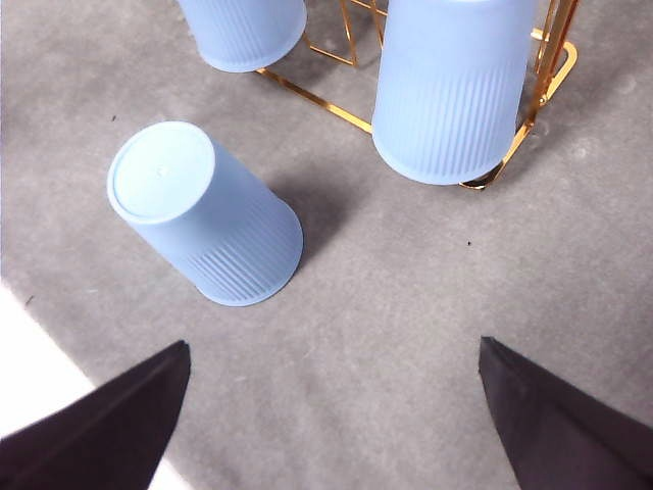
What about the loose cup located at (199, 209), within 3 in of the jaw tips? no
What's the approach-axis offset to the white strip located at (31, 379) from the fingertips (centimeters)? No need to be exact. Around 16 cm to go.
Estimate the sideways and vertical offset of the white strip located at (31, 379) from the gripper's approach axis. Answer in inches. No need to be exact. Go 8 in to the left and 5 in down.
